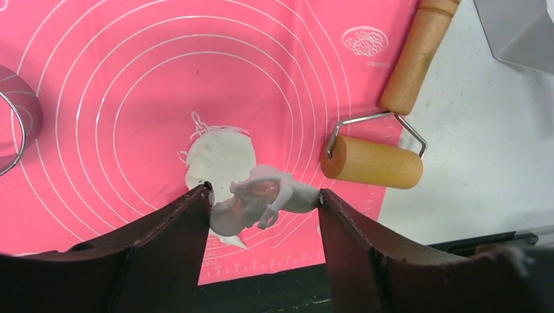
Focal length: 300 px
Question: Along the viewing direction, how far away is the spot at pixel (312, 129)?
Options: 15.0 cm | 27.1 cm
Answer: 27.1 cm

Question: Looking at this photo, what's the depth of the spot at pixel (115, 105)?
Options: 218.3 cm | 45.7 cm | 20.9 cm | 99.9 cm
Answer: 20.9 cm

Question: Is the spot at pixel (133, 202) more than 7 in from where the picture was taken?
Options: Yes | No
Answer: Yes

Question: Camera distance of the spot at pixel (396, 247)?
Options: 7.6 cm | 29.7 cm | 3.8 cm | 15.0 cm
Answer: 7.6 cm

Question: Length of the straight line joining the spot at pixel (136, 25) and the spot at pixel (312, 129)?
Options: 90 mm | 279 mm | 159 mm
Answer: 159 mm

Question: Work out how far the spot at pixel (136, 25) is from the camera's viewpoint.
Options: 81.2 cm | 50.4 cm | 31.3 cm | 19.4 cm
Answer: 19.4 cm

